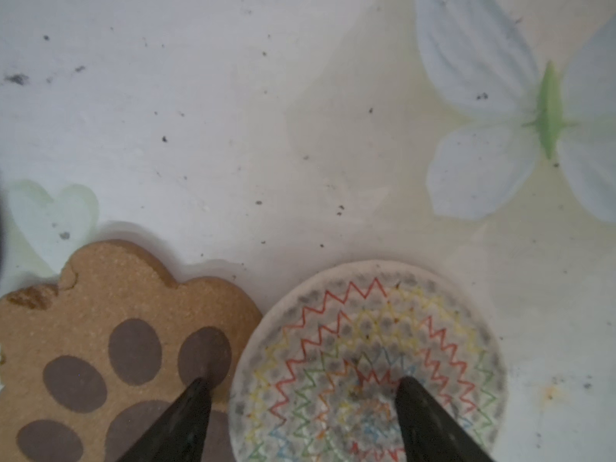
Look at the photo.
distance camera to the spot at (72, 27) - 9.2 cm
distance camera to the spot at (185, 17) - 9.3 cm
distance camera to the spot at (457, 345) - 9.5 cm
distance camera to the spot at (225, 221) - 9.8 cm
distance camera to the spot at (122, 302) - 9.4 cm
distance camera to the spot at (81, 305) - 9.3 cm
